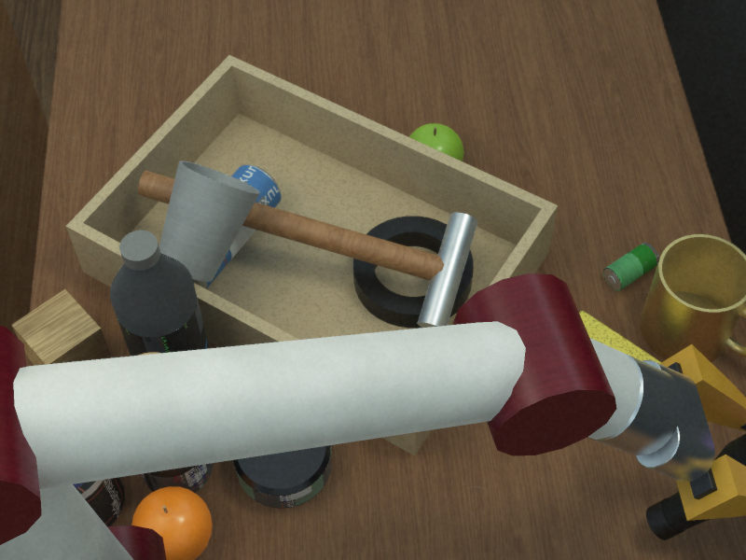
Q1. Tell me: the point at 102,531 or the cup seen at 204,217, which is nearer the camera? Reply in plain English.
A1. The point at 102,531 is closer.

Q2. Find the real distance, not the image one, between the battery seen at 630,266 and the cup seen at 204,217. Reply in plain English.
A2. Somewhere around 40.7 cm.

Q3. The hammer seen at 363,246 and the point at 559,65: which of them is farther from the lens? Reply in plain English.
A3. The point at 559,65 sits farther back.

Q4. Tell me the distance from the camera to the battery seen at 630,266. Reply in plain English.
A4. 112.2 cm, roughly.

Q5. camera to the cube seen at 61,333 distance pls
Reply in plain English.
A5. Roughly 104.9 cm.

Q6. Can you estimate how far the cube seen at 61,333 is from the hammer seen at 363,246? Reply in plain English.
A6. They're about 28.3 cm apart.

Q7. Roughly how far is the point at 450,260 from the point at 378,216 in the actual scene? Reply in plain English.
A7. I'd say 13.5 cm.

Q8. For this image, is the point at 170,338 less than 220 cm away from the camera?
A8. Yes

